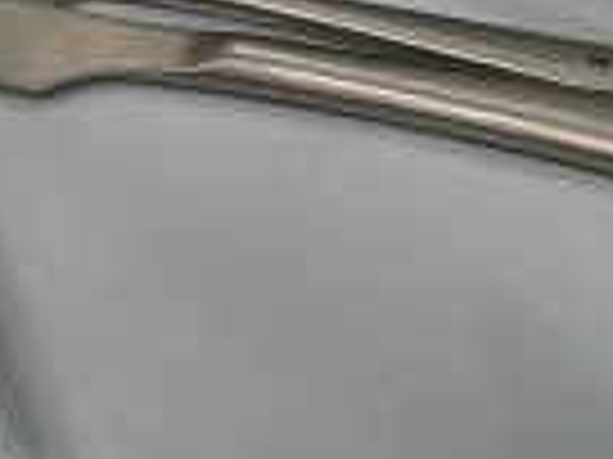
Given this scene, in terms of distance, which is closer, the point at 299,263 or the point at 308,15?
the point at 299,263

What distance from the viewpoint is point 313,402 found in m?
0.140

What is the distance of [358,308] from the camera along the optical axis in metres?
0.150

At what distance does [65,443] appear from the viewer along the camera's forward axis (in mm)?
133

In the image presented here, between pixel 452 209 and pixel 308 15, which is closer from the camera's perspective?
pixel 452 209

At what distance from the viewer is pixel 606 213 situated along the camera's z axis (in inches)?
6.40

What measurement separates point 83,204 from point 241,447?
50 mm

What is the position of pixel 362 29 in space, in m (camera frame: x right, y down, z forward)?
(0.009, -0.036, 0.181)

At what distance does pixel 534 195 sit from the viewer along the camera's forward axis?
16.4 cm

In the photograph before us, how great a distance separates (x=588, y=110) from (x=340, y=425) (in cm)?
6.7

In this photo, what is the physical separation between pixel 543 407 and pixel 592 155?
0.044 m

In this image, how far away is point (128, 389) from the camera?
139 mm

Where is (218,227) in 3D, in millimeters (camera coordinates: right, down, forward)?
(-14, 0, 158)

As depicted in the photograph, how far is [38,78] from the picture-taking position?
0.565 ft

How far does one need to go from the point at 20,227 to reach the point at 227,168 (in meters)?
0.036

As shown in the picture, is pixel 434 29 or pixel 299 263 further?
pixel 434 29

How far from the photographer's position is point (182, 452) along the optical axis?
0.134 metres

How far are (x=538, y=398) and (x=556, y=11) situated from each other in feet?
0.263

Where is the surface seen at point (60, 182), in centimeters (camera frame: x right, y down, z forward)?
(-4.1, -0.8, 16.2)

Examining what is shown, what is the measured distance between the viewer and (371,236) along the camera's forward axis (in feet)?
0.519

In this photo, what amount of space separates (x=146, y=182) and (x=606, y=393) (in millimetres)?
74
